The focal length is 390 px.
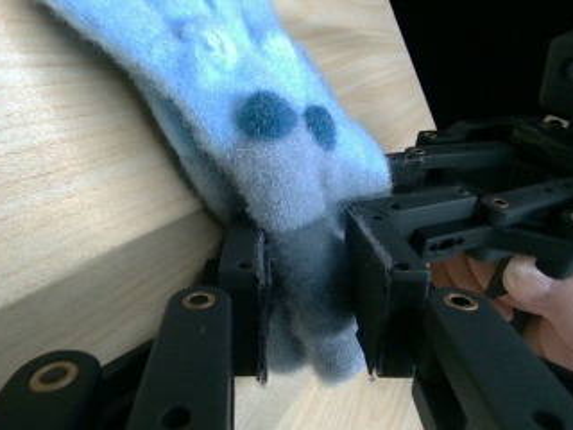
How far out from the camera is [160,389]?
4.7 centimetres

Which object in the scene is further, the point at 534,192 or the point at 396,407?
the point at 396,407

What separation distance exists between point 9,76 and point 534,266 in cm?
16.2

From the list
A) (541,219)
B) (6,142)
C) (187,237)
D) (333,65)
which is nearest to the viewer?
(6,142)

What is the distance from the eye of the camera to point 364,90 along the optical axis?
23.8cm

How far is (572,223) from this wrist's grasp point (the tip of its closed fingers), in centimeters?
8.5

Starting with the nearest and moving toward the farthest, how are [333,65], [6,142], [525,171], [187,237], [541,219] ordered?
[6,142], [187,237], [541,219], [525,171], [333,65]

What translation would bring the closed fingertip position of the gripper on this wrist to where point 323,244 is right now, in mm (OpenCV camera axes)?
(3, -1, -22)

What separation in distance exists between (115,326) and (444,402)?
0.201 feet

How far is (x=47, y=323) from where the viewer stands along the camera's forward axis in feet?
0.219

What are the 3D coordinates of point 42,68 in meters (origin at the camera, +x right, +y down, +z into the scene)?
(-0.050, -0.030, 0.077)

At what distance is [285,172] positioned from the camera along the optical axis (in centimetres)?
8.3

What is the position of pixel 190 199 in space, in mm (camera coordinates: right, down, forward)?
(-25, -4, 100)

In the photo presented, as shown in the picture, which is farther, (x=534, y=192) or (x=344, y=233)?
(x=534, y=192)

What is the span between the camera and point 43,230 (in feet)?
0.230

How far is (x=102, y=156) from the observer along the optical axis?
8.4 cm

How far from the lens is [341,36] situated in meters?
0.229

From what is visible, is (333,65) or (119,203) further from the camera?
(333,65)

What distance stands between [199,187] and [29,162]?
0.036 m

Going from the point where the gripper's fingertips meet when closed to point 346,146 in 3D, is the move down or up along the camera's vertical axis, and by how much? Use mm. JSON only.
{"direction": "up", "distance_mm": 26}

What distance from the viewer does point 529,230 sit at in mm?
124

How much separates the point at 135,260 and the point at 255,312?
3.1 cm

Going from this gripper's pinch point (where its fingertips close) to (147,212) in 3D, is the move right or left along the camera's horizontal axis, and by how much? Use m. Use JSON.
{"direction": "left", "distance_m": 0.038}

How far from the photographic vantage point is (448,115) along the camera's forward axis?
0.456 meters

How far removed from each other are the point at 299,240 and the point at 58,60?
6.5 centimetres

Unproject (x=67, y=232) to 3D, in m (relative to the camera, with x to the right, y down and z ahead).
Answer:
(-0.042, 0.003, 0.073)

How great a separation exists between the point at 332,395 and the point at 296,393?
0.020 meters
